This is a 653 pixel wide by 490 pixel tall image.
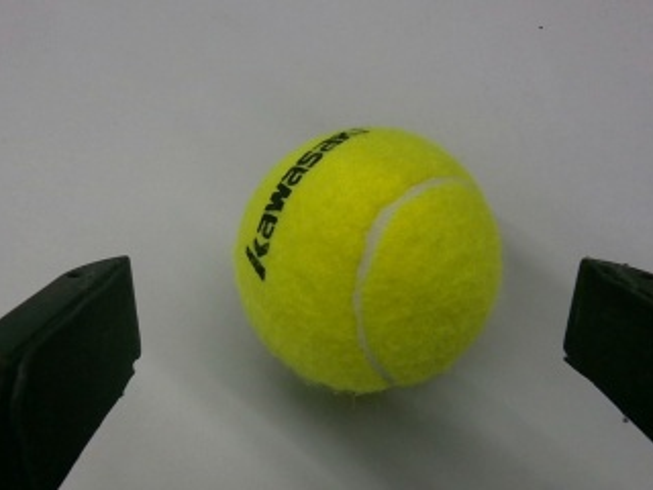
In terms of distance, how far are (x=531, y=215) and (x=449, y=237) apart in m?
0.084

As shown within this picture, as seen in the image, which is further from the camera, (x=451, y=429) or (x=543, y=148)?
(x=543, y=148)

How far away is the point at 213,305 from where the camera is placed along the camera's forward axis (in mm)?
151

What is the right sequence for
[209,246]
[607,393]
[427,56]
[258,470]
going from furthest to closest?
[427,56] > [209,246] > [258,470] > [607,393]

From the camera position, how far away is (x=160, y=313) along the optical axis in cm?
15.1

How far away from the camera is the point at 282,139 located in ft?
0.574

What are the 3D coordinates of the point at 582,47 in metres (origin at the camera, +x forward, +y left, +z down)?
(0.186, -0.106, -0.082)

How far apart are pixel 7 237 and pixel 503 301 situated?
18.2 centimetres

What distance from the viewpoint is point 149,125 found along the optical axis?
18.0 cm

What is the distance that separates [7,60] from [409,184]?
8.20 inches

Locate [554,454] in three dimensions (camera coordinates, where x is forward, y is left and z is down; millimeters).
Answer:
(131, -66, 61)

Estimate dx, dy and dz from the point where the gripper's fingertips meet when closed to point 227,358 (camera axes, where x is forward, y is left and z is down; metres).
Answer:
(0.032, 0.038, 0.031)

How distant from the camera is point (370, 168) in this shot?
92 millimetres

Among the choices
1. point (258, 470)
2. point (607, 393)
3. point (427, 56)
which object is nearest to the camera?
point (607, 393)

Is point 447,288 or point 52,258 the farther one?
point 52,258

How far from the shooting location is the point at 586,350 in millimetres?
88

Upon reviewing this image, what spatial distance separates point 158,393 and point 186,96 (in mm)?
119

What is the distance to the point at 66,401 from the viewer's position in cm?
6.0

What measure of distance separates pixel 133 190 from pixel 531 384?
15.5cm

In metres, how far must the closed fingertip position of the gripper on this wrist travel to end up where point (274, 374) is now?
0.051

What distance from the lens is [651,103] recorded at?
0.572 ft

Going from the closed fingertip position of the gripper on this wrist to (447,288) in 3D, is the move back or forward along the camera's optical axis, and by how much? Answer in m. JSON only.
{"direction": "back", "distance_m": 0.023}

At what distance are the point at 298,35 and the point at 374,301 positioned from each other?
0.494ft

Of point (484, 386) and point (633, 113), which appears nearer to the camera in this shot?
point (484, 386)

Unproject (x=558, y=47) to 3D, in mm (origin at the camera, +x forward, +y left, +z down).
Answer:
(186, -96, -82)

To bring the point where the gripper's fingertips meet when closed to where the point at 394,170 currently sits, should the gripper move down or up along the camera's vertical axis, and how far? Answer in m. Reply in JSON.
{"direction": "up", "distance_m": 0.022}

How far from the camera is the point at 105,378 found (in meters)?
0.070
